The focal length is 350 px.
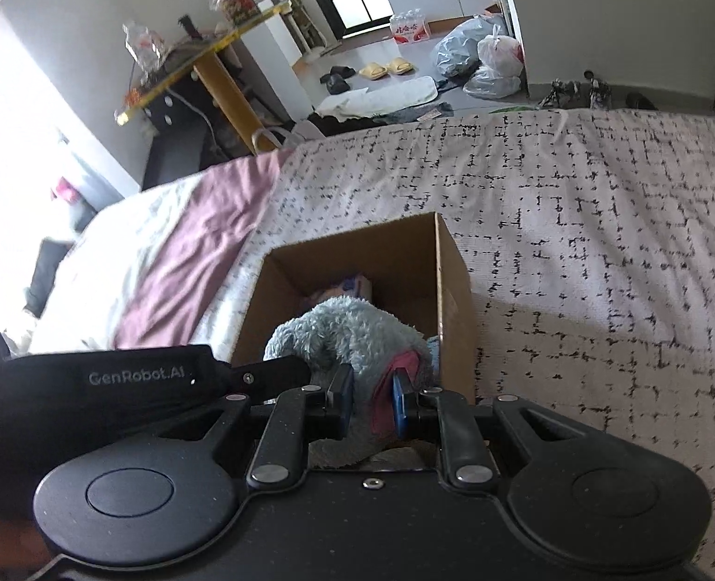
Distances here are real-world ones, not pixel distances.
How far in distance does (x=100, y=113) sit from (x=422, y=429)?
5.460 feet

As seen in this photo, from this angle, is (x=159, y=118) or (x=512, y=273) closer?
(x=512, y=273)

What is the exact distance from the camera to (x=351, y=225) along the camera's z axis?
402mm

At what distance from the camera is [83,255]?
0.868 metres

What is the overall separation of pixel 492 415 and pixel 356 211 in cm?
35.5

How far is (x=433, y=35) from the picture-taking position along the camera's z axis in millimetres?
1811

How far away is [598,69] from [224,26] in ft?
4.237

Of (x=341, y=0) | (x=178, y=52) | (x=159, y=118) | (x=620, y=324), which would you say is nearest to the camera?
(x=620, y=324)

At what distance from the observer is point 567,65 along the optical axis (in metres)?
0.920

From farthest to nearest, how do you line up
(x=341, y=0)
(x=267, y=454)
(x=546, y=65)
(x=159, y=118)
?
1. (x=341, y=0)
2. (x=159, y=118)
3. (x=546, y=65)
4. (x=267, y=454)

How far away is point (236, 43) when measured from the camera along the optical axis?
3.737 feet

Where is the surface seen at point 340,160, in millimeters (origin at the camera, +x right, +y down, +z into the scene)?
(-26, -191, 488)

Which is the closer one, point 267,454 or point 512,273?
point 267,454

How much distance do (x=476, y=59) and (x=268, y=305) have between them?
1428mm

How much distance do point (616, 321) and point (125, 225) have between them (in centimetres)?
103.6

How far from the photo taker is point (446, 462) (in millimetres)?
60

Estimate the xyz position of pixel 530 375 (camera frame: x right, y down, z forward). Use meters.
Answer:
(0.124, 0.062, 0.223)

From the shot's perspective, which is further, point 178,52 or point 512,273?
point 178,52

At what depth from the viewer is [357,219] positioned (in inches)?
15.87

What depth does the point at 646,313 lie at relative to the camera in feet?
0.672

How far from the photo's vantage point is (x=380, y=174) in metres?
0.432

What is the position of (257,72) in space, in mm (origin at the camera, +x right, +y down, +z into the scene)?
(-461, -975, 1292)

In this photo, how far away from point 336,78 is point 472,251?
1.846 m
